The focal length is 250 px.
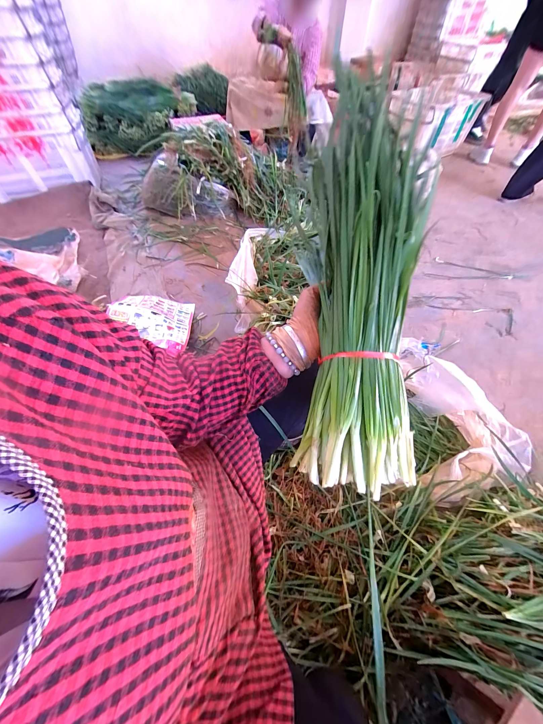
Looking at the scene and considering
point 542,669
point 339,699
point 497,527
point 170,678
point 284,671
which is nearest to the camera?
point 170,678

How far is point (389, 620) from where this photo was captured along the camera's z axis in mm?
511

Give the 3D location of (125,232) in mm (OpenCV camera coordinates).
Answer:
(-912, -809, 1546)

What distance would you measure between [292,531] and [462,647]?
1.135 ft

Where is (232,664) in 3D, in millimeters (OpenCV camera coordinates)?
(-41, 316, 260)

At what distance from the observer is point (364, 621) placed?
51.3 centimetres

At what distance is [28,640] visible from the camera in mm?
87

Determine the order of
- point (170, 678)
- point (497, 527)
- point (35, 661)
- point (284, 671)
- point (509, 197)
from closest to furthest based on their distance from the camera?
point (35, 661) < point (170, 678) < point (284, 671) < point (497, 527) < point (509, 197)

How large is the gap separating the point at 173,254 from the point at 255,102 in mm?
1374

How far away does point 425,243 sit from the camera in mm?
1455

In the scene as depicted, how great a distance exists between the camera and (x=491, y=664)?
41.5 cm

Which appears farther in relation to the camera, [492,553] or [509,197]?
[509,197]

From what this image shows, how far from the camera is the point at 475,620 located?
45.0 centimetres

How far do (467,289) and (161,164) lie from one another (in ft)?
6.00

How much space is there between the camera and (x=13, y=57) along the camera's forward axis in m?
1.30

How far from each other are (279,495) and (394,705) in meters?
0.44

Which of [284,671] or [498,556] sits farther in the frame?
[498,556]

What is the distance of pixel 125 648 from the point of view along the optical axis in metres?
0.14

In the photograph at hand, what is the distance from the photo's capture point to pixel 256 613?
294 millimetres

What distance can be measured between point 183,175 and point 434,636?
1971mm

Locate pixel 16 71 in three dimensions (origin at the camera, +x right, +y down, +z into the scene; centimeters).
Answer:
(-136.1, -155.5, 132.8)

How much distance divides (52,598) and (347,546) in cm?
64.9

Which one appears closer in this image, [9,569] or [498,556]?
[9,569]
